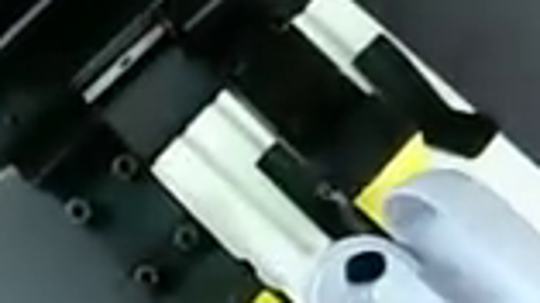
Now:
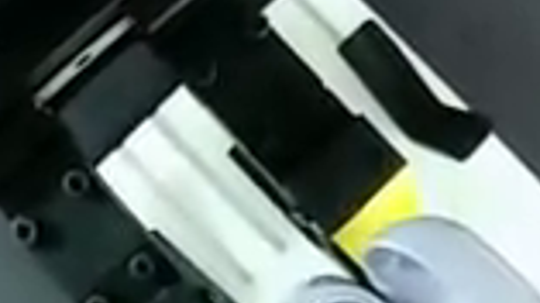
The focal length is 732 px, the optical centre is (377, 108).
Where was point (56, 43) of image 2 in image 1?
[101, 45]
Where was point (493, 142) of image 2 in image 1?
[501, 142]
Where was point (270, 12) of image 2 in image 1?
[287, 32]
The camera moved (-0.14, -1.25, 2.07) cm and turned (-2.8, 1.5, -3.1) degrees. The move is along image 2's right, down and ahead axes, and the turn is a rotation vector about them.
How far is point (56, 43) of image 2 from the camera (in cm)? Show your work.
Match in image 1: (101, 45)
Lens distortion: too large to triangulate
Depth ≈ 12.7 cm
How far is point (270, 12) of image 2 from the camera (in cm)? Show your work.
Match in image 1: (287, 32)
Lens distortion: small
Without the rotation = (287, 32) rotated by (2.8, -1.5, 3.1) degrees = (272, -10)
Disparity in y = -10 - 12 = -22 px
Pixels from centre = -10 - 108 = -118 px
Depth = (focal length * move down - pixels from centre * move ahead) / disparity = (732 * (-1.25) - (-118) * 2.07) / (-22) = (-915 - (-244.26)) / (-22) = -670.74 / (-22) = 30.5 cm
